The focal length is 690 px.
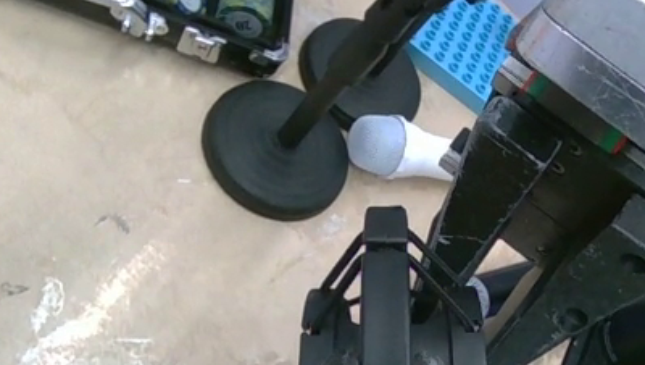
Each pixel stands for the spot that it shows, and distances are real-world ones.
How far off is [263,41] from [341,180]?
11.4 cm

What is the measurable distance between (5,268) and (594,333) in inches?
17.74

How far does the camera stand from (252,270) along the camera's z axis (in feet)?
1.566

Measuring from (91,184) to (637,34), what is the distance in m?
0.393

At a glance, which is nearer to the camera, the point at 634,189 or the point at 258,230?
the point at 634,189

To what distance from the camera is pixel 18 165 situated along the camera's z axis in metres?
0.444

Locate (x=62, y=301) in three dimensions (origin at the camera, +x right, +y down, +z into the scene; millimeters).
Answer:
(-148, 69, 418)

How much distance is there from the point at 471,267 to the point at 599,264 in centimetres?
4.2

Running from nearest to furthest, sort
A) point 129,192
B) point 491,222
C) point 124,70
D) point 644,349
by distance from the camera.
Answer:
1. point 491,222
2. point 129,192
3. point 124,70
4. point 644,349

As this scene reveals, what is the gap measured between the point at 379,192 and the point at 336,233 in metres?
0.057

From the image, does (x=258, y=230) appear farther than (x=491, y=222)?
Yes

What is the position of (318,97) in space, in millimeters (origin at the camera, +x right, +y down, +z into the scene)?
(-1, -54, 463)

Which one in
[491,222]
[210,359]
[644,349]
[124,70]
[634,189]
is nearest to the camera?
[634,189]

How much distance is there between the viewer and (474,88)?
63.2 centimetres

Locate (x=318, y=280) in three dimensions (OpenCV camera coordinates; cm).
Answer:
(-0.1, 7.0, 49.5)

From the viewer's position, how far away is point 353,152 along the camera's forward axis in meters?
0.536

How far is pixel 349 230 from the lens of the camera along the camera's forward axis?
1.723 feet

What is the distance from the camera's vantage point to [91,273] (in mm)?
431

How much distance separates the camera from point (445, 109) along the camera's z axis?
24.75 inches

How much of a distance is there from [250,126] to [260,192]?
0.051 metres

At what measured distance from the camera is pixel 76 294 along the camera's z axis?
423 mm

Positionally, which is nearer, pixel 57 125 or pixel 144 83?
pixel 57 125

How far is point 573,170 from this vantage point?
17.7cm
